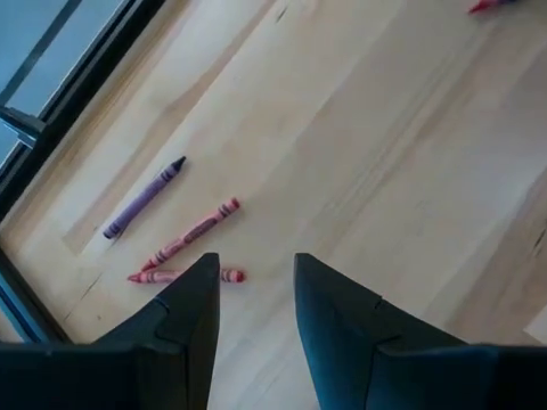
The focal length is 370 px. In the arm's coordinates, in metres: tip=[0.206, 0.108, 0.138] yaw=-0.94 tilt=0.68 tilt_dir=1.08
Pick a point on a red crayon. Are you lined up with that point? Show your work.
Red crayon: pixel (226, 210)
Where the gripper would land if lowered straight down: (318, 289)
Gap right in the image ~ -0.063 m
Gap up in the image ~ 0.058 m
Image right, in the arm's axes = (cos(yaw), sin(yaw)) = (cos(-0.94), sin(-0.94)) = (0.590, -0.808)
Image up, in the arm's axes = (-sin(yaw), cos(yaw)) = (0.808, 0.590)
Move = gap right * image right + gap up * image up = -0.063 * (0.590, -0.808) + 0.058 * (0.808, 0.590) = (0.010, 0.085) m
Target = tip + move = (0.206, 0.108) + (0.010, 0.085) = (0.216, 0.193) m
Length of the move = sqrt(0.010**2 + 0.085**2) = 0.086 m
Lined up (within 0.02 m)? 0.086 >= 0.02, so no
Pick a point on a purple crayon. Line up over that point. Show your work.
Purple crayon: pixel (170, 172)
Where the gripper would land if lowered straight down: (318, 289)
Gap right in the image ~ -0.108 m
Gap up in the image ~ 0.093 m
Image right, in the arm's axes = (cos(yaw), sin(yaw)) = (cos(-0.94), sin(-0.94)) = (0.590, -0.808)
Image up, in the arm's axes = (-sin(yaw), cos(yaw)) = (0.808, 0.590)
Move = gap right * image right + gap up * image up = -0.108 * (0.590, -0.808) + 0.093 * (0.808, 0.590) = (0.011, 0.142) m
Target = tip + move = (0.206, 0.108) + (0.011, 0.142) = (0.217, 0.250) m
Length of the move = sqrt(0.011**2 + 0.142**2) = 0.142 m
Lined up before moving (within 0.02 m)? 0.142 >= 0.02, so no
